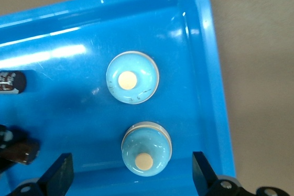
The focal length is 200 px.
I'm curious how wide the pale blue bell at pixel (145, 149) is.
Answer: 6.1 centimetres, roughly.
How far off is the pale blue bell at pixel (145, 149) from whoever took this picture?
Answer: 22.7 centimetres.
